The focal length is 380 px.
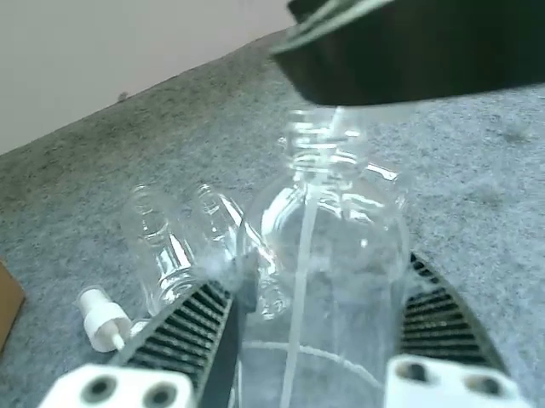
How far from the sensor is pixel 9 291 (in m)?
0.241

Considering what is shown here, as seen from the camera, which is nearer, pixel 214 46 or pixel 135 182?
pixel 135 182

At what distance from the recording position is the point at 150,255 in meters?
0.273

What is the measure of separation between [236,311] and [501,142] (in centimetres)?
30.3

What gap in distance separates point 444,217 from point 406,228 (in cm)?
2.9

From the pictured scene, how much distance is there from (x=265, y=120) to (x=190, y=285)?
206 mm

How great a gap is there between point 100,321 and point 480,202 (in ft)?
0.846

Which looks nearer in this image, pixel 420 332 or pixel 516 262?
pixel 420 332

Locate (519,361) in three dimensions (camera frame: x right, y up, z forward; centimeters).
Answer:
(12.3, -7.9, 19.1)

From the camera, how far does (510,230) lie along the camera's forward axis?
0.827ft

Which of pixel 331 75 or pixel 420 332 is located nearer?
pixel 331 75

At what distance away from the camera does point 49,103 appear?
16.31 inches

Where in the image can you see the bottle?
[328,230]

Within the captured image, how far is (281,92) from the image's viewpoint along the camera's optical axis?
1.421 ft

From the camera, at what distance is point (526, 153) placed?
0.307 meters

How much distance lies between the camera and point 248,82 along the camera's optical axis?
459 millimetres

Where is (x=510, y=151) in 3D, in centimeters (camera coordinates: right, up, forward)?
(19.3, 4.2, 31.2)

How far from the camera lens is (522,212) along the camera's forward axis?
26.3 cm
